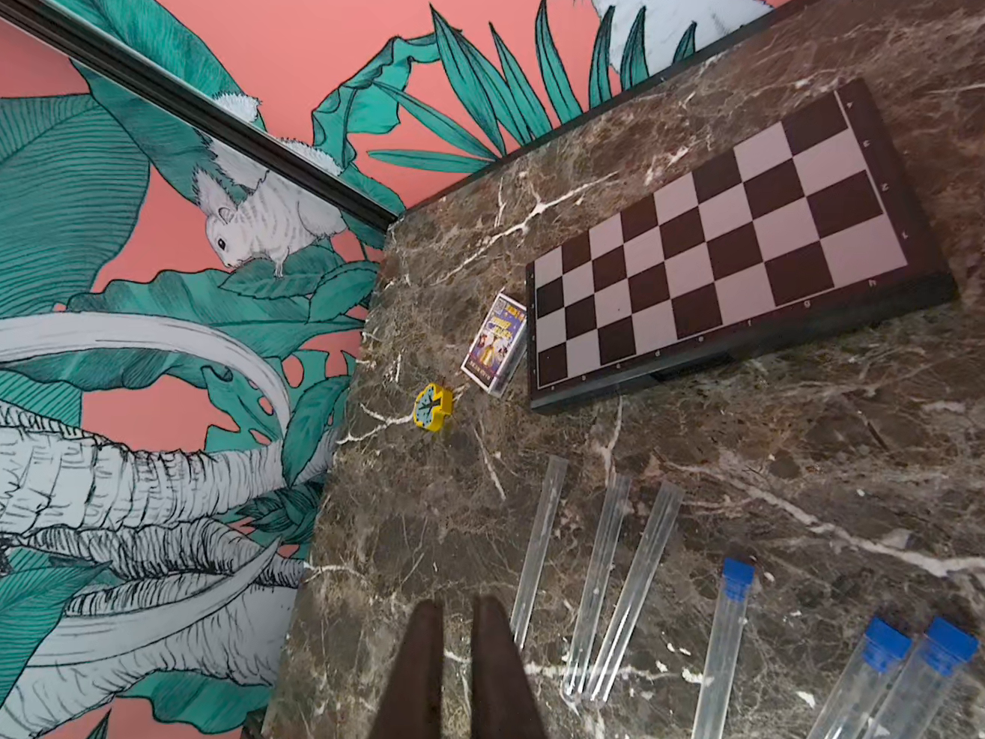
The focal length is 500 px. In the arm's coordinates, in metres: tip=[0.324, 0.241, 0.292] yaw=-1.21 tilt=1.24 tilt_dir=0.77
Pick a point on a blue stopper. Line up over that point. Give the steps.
Blue stopper: at (953, 646)
Spot straight below the gripper: (885, 658)
Error right in the image ≈ 0.027 m
Error up in the image ≈ 0.004 m
Image right, in the arm's axes = (cos(yaw), sin(yaw)) = (cos(-1.21), sin(-1.21)) = (0.353, -0.936)
Image up, in the arm's axes = (-sin(yaw), cos(yaw)) = (0.936, 0.353)
Move = error right × image right + error up × image up = 0.027 × (0.353, -0.936) + 0.004 × (0.936, 0.353) = (0.013, -0.024) m
Goal = tip + move = (0.324, 0.241) + (0.013, -0.024) = (0.337, 0.217) m
Length of the move = √(0.013² + (-0.024)²) = 0.027 m
Lined up before the move (within 0.02 m)? 0.027 ≥ 0.02, so no
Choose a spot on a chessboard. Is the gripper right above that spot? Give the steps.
Chessboard: at (778, 249)
Spot straight below the gripper: (885, 658)
Error right in the image ≈ 0.029 m, after correcting for the viewing angle (in raw pixels, the point is left of the landing spot)
Error up in the image ≈ 0.208 m
Image right, in the arm's axes = (cos(yaw), sin(yaw)) = (cos(-1.21), sin(-1.21)) = (0.353, -0.936)
Image up, in the arm's axes = (-sin(yaw), cos(yaw)) = (0.936, 0.353)
Move = error right × image right + error up × image up = 0.029 × (0.353, -0.936) + 0.208 × (0.936, 0.353) = (0.205, 0.046) m
Goal = tip + move = (0.324, 0.241) + (0.205, 0.046) = (0.529, 0.287) m
Length of the move = √(0.205² + 0.046²) = 0.210 m
Lined up (within 0.02 m)? 0.210 ≥ 0.02, so no
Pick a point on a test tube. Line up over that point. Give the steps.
Test tube: at (738, 575)
Spot straight below the gripper: (885, 658)
Error right in the image ≈ -0.056 m
Error up in the image ≈ 0.040 m
Image right, in the arm's axes = (cos(yaw), sin(yaw)) = (cos(-1.21), sin(-1.21)) = (0.353, -0.936)
Image up, in the arm's axes = (-sin(yaw), cos(yaw)) = (0.936, 0.353)
Move = error right × image right + error up × image up = -0.056 × (0.353, -0.936) + 0.040 × (0.936, 0.353) = (0.018, 0.067) m
Goal = tip + move = (0.324, 0.241) + (0.018, 0.067) = (0.342, 0.308) m
Length of the move = √(0.018² + 0.067²) = 0.069 m
Lined up before the move (within 0.02 m)? 0.069 ≥ 0.02, so no
